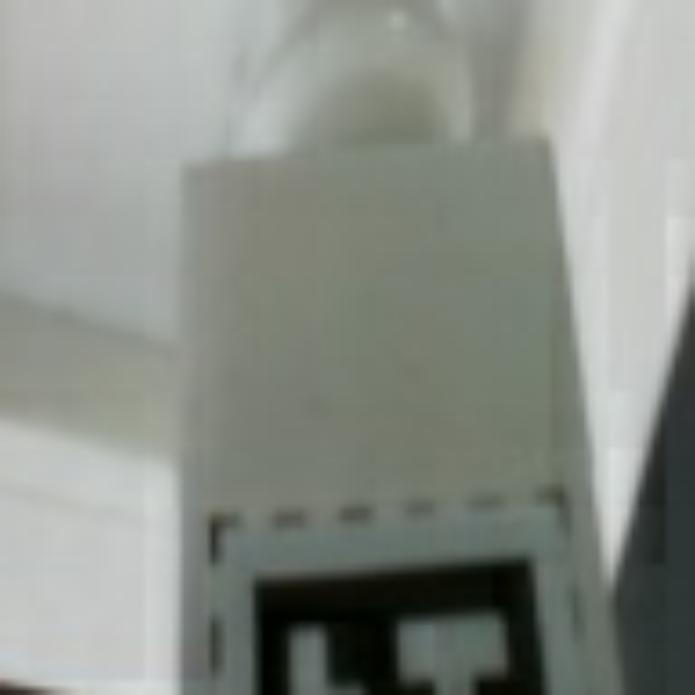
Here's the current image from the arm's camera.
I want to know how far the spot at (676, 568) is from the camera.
About 0.244 meters
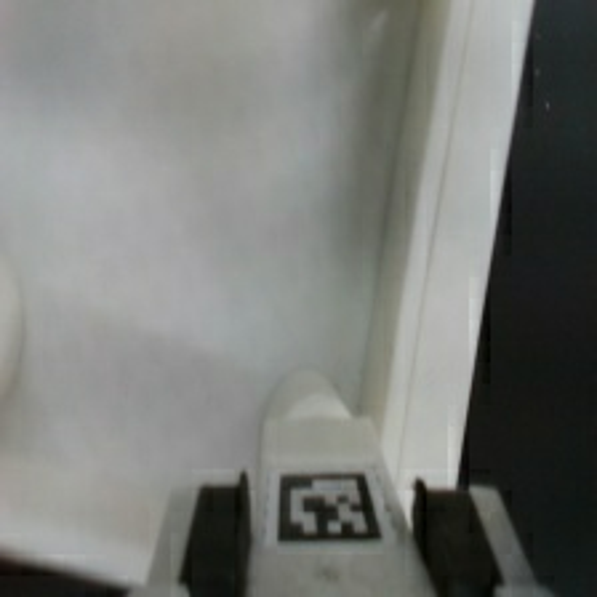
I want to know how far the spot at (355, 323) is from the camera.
About 0.160 meters
